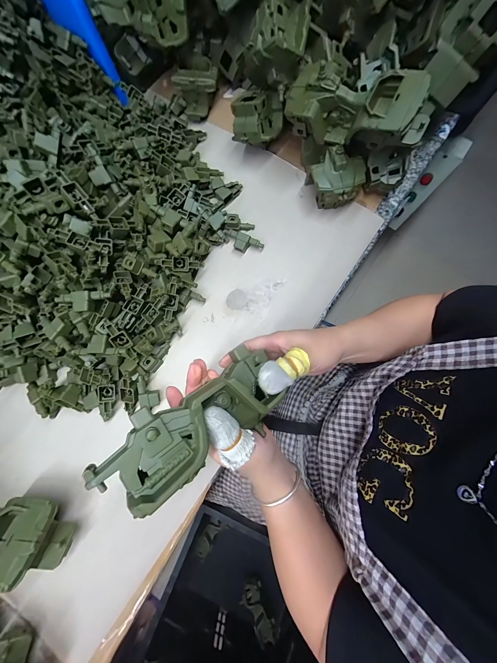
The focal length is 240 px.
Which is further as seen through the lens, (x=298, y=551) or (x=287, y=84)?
(x=287, y=84)

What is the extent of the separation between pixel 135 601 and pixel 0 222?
19.82 inches

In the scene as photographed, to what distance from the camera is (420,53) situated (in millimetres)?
395

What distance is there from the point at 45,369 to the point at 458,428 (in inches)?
19.12

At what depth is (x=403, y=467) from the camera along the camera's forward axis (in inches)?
8.59

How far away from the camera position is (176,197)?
1.233 feet

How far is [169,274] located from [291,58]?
32.0 cm

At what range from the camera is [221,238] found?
1.290 feet

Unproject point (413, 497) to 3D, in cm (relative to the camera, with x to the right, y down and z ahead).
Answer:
(13.6, 13.7, 19.9)

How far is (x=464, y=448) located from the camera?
187 mm

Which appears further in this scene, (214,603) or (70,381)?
(214,603)

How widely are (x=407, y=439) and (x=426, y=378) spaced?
0.205 feet

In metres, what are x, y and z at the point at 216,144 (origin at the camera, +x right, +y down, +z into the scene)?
(-0.059, -0.338, 0.437)

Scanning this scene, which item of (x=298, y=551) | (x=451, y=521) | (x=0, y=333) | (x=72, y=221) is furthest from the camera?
(x=0, y=333)

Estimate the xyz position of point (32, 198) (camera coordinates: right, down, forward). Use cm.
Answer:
(-26.2, -16.1, 29.2)

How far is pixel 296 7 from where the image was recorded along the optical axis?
339 mm

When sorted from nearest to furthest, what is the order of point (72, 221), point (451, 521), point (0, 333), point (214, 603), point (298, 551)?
point (451, 521)
point (298, 551)
point (72, 221)
point (0, 333)
point (214, 603)

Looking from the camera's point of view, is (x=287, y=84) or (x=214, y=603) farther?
(x=214, y=603)

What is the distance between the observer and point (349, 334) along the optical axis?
28.1 cm

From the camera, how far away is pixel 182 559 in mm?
669

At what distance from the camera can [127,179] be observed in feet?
1.17

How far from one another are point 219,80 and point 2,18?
0.31 m

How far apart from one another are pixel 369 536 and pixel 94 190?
507 millimetres
